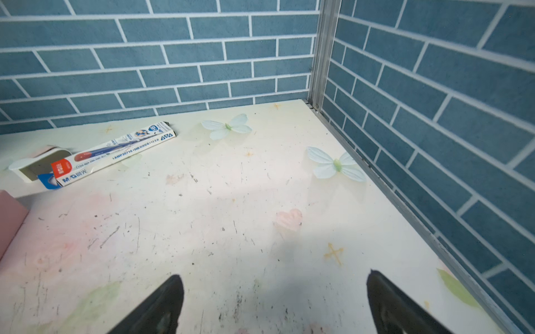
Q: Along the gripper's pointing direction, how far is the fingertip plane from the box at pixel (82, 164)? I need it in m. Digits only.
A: 0.223
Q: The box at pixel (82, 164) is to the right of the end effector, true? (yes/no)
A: no
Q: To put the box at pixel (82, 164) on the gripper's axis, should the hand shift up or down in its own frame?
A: down
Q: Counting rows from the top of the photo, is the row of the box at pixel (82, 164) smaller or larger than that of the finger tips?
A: smaller
